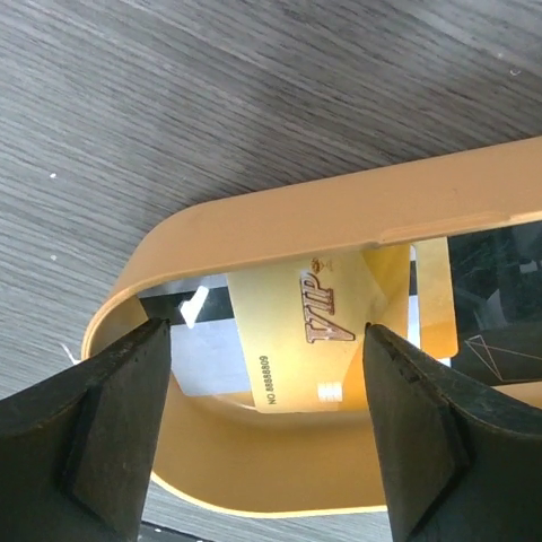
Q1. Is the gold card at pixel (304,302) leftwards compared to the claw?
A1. no

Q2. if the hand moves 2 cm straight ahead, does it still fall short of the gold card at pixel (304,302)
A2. no

